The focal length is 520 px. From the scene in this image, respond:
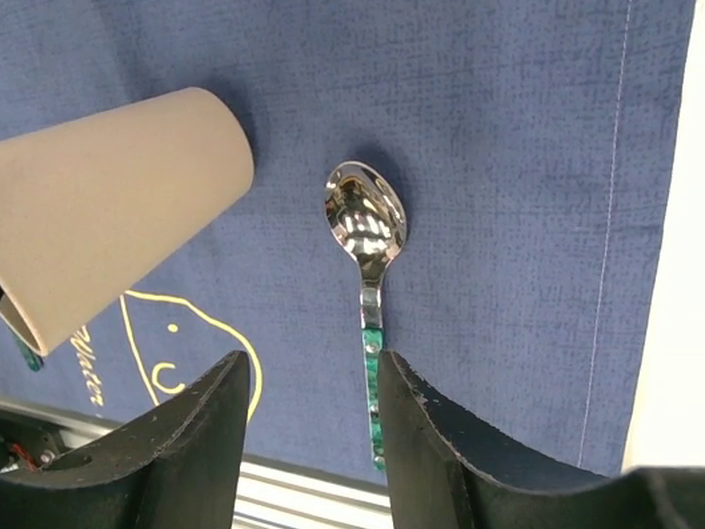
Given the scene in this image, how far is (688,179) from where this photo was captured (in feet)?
0.711

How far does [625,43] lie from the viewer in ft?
0.666

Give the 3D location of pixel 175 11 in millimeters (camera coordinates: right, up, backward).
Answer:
(-89, 126, -259)

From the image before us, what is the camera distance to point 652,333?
0.815 feet

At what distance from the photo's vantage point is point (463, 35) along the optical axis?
0.221 meters

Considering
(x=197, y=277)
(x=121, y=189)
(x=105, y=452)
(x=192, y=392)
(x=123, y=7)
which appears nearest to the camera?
(x=105, y=452)

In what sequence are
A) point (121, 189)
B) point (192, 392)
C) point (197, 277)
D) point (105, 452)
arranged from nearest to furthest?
point (105, 452) < point (192, 392) < point (121, 189) < point (197, 277)

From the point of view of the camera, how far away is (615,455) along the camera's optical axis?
0.923ft

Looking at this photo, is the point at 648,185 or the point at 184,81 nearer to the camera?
the point at 648,185

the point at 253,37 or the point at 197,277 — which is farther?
the point at 197,277

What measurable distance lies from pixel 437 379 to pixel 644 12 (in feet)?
0.648

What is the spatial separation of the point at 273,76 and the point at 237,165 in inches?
1.83

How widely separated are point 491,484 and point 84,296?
0.583 ft

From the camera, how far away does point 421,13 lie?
0.223m

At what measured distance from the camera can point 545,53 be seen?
0.214 m

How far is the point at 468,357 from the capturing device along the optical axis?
28.8 cm

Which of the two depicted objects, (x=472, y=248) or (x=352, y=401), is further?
(x=352, y=401)

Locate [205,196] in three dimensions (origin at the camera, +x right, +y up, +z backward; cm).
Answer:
(-6.9, 3.2, -24.2)

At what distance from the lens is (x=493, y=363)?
28.4 centimetres

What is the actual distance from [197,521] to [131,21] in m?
0.268

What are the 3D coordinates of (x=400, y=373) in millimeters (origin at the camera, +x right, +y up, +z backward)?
(11, -25, -119)

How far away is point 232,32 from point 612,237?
20.0 cm

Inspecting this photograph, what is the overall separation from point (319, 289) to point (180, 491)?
232 millimetres
